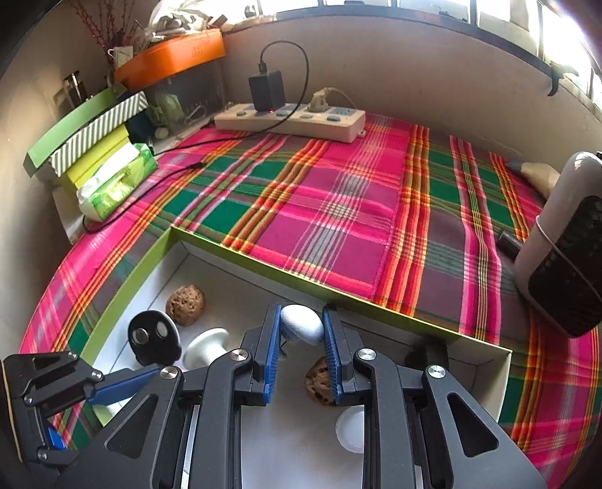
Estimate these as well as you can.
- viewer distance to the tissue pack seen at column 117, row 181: 0.24 m.
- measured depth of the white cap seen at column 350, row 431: 0.08 m.
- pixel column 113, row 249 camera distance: 0.20 m.
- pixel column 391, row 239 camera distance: 0.17 m.
